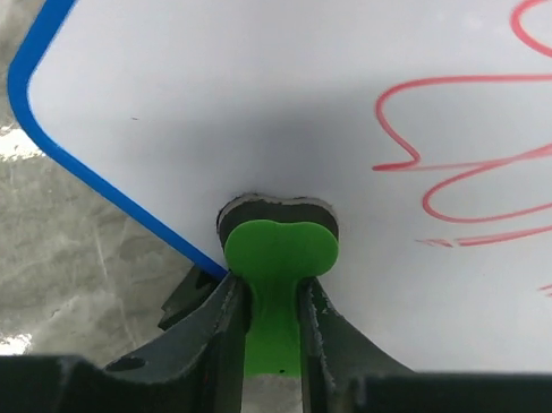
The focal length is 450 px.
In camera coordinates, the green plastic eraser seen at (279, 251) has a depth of 13.7 centimetres.
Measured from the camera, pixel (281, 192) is 15.3 centimetres away.
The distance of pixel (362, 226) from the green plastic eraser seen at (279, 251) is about 4.0 centimetres.
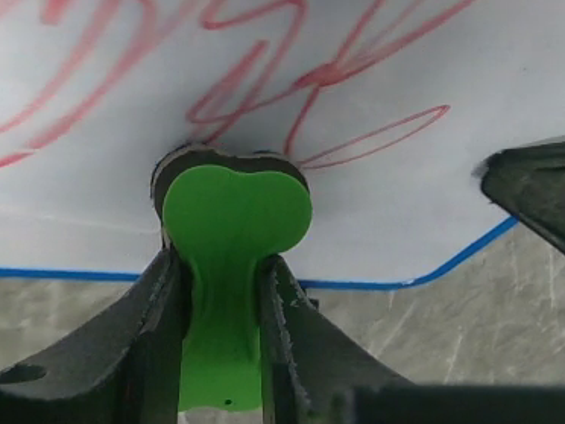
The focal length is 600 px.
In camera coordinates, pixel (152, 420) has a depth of 10.1 centimetres.
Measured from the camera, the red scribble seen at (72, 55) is 12.5 centimetres away.
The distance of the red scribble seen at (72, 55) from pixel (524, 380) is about 32.4 centimetres.
